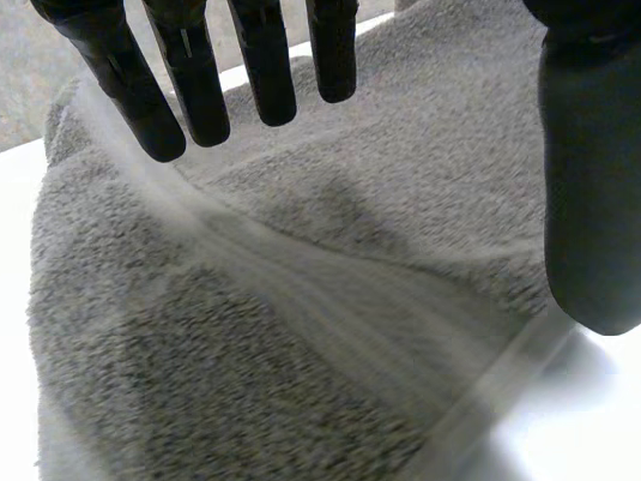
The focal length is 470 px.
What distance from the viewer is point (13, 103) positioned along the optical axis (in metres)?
0.609

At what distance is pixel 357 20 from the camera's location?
2.372 feet

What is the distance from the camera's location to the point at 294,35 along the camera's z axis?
70.0 centimetres

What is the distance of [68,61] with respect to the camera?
2.011ft

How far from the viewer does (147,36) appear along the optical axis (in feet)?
2.068

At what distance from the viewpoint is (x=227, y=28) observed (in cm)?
66.5
